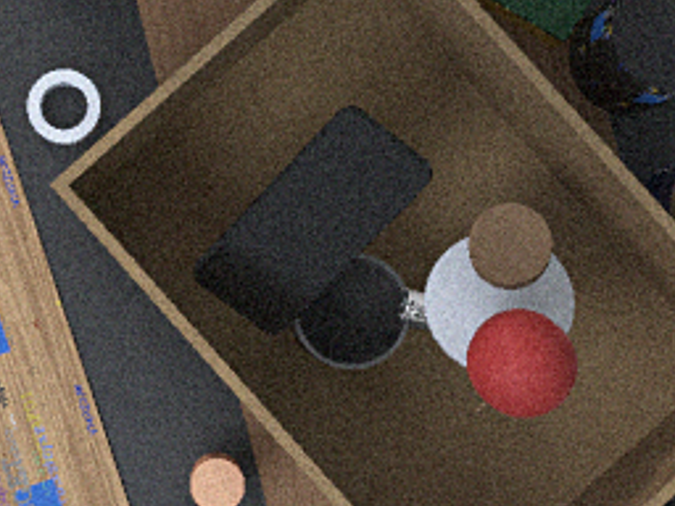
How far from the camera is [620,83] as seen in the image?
53.37 inches

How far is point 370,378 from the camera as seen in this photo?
4.755ft

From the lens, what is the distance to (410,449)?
1450mm

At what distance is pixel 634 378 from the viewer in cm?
146.1

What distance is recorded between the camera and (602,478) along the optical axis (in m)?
1.444

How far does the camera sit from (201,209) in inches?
56.90

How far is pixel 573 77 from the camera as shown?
1.463 m
